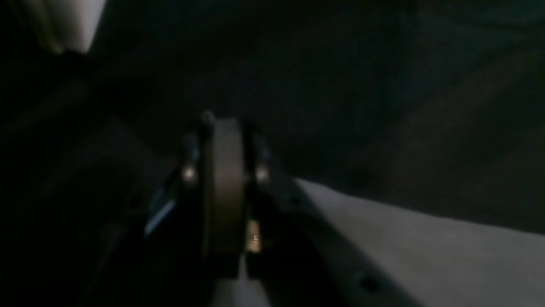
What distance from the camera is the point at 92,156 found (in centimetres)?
17.2

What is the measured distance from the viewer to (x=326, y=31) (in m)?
0.23

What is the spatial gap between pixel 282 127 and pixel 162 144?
0.06m

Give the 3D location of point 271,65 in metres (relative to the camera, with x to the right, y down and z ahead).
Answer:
(-0.001, -0.049, 0.210)

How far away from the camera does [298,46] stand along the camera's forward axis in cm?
21.8

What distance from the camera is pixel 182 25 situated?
0.20 meters

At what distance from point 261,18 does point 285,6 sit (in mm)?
17

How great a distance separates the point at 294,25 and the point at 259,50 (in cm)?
2.7

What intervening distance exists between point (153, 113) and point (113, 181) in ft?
0.13

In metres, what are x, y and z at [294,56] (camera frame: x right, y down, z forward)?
(0.011, -0.055, 0.216)

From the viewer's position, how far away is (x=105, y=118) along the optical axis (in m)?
0.18

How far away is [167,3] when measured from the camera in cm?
19.8

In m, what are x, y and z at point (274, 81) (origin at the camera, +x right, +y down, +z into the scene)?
(0.000, -0.040, 0.209)

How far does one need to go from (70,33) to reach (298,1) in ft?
0.42

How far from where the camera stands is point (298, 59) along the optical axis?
8.52 inches

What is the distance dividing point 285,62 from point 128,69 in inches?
3.38

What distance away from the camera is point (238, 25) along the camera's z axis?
0.21 meters

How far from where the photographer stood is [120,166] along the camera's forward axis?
175 mm
